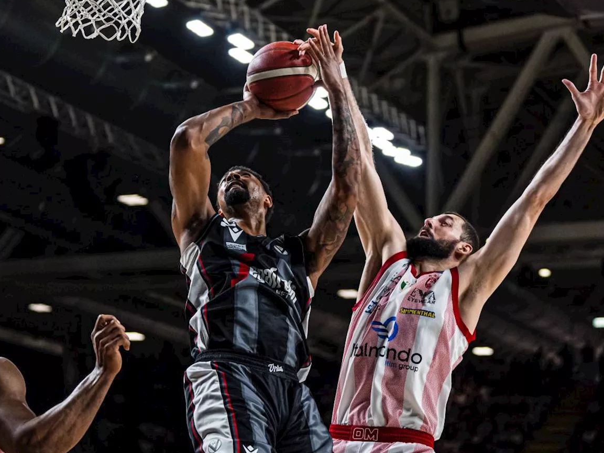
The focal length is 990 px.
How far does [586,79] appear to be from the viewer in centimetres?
1126

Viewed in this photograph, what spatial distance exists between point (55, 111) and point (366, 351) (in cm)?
773

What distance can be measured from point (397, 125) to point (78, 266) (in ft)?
18.6

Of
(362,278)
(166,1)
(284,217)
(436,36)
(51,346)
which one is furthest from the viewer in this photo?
(51,346)

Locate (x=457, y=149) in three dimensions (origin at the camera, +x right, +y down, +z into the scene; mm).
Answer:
(2229, -1103, 14178)

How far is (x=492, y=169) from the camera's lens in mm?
14841

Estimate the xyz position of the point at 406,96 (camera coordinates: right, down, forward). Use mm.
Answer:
(1383, -1722, 13061)

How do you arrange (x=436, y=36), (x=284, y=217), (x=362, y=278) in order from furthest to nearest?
1. (x=284, y=217)
2. (x=436, y=36)
3. (x=362, y=278)

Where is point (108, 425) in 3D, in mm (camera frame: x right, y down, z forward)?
(-3286, 3375, 16835)

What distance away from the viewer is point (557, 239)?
11.9 metres

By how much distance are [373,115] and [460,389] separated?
6755mm

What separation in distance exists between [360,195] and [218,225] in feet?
3.02

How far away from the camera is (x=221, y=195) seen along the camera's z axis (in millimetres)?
4501

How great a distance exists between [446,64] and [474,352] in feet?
38.5

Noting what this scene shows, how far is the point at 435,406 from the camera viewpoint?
14.3 ft

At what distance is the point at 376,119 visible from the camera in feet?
40.4

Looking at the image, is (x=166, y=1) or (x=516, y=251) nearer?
(x=516, y=251)

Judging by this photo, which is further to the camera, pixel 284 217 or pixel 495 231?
pixel 284 217

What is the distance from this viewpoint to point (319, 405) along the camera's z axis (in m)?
18.0

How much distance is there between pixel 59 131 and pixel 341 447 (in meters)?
9.29

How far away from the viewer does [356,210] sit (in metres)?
4.97

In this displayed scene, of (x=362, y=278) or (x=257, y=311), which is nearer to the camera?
(x=257, y=311)

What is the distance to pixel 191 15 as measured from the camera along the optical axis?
1055 cm
